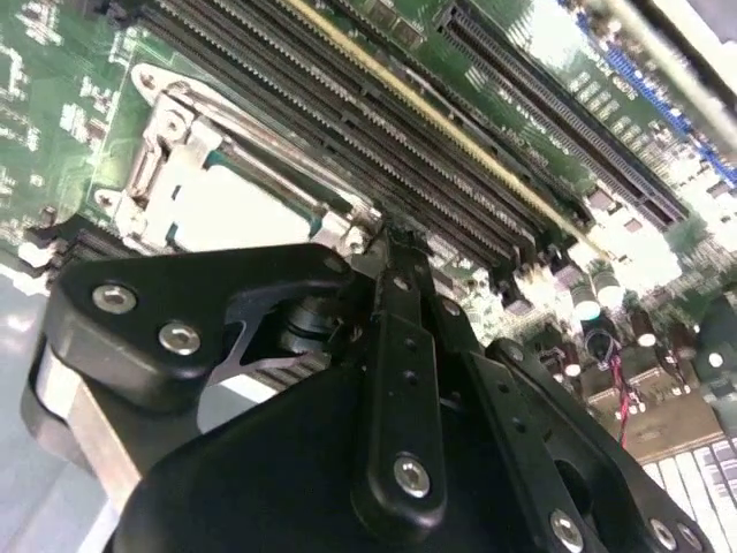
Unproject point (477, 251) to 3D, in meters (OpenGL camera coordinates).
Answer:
(0.038, 0.008, -0.155)

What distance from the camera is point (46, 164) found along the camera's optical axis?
0.536ft

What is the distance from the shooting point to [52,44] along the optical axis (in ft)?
0.439

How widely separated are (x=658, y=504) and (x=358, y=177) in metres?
0.112

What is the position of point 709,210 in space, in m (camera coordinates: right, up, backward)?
(0.104, 0.019, -0.136)

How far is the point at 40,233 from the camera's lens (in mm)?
169

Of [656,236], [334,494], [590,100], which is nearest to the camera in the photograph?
[334,494]

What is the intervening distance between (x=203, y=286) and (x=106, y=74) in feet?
0.319

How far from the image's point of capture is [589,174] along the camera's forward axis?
134mm

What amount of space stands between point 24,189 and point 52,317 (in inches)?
5.54

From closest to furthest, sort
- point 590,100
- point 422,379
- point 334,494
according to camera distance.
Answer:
point 334,494 < point 422,379 < point 590,100

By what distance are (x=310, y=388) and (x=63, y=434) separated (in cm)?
4.2

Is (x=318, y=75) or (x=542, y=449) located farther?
(x=318, y=75)

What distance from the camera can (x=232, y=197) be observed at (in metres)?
0.151

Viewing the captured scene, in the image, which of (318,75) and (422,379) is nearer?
(422,379)

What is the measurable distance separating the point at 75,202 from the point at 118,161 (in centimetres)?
3.1

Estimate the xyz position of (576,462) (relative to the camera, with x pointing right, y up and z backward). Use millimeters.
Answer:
(43, -39, -94)

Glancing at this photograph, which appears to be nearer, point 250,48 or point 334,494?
point 334,494

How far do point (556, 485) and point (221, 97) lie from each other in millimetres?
130

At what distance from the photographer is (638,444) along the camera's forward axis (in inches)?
6.68

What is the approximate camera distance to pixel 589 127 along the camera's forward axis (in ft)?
0.389

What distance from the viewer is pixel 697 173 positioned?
0.423 ft

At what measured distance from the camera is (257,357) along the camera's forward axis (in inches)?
4.08
